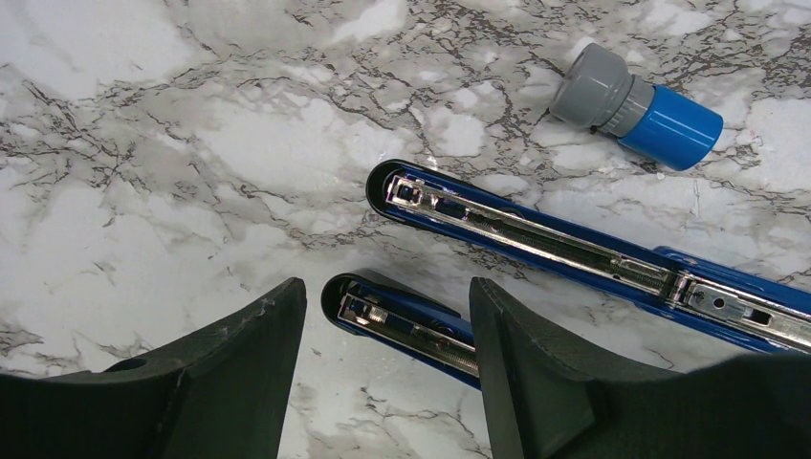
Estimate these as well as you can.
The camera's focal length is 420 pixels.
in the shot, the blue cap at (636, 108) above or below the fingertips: Above.
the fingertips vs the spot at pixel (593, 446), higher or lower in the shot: Higher.
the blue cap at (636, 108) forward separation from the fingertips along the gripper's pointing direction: 7 centimeters.
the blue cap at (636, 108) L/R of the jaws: Right.
